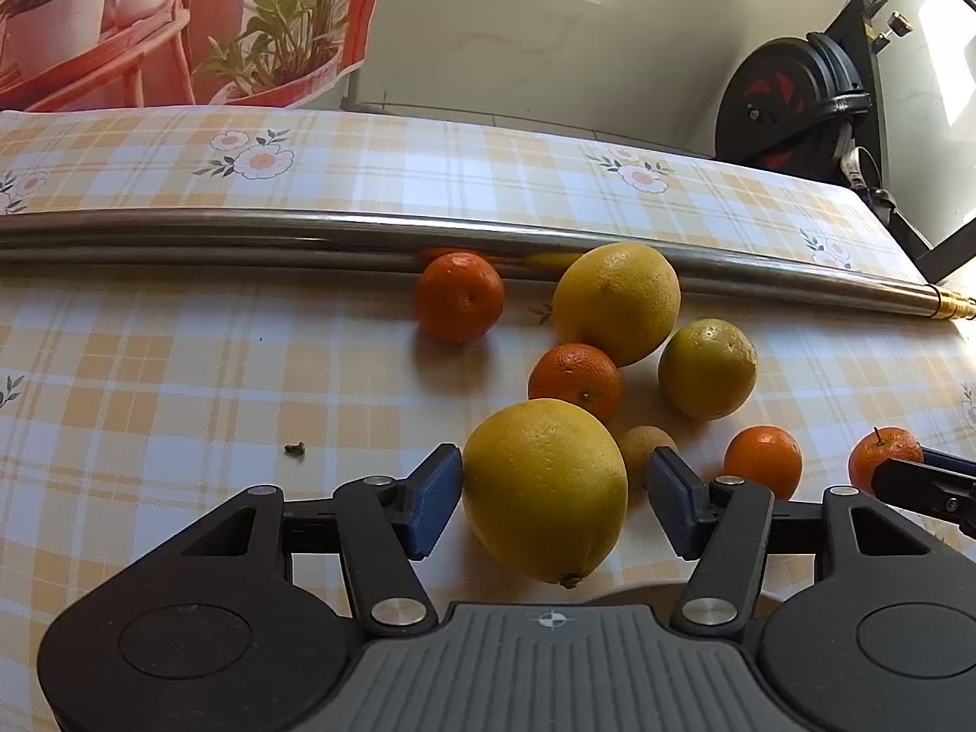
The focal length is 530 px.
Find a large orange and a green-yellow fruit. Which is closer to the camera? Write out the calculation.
Large orange: at (459, 293), depth ≈ 21.6 cm
Green-yellow fruit: at (541, 464), depth ≈ 14.6 cm
Comparison: 14.6 < 21.6
Closer to the camera: green-yellow fruit
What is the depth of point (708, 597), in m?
0.064
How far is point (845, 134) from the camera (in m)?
0.931
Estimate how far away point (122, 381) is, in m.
0.167
